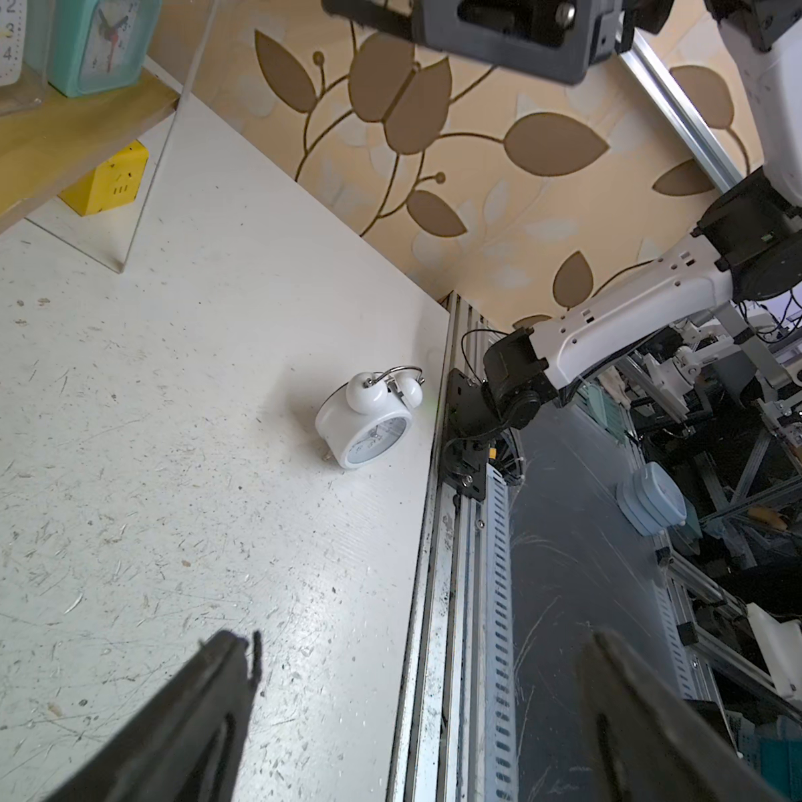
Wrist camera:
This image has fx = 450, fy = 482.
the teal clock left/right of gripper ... left
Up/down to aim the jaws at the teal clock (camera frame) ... up
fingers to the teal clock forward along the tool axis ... 22 centimetres
